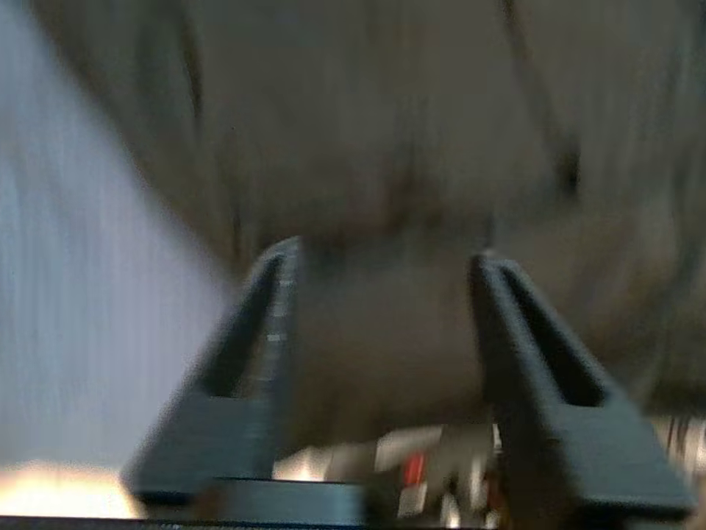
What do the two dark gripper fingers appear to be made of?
Dark plastic or metal
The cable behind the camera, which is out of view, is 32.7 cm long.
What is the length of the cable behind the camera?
32.7 cm
Identify whichever of point [67, 154] and the spot at [390, 147] lies farther from the camera.
the spot at [390, 147]
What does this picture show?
Two dark gripper fingers point toward a blurry brownish-grey surface, with a pale bluish area on the left and some small cluttered items along the bottom.
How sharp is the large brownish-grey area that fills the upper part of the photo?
It is blurry, with its details smeared and indistinct.
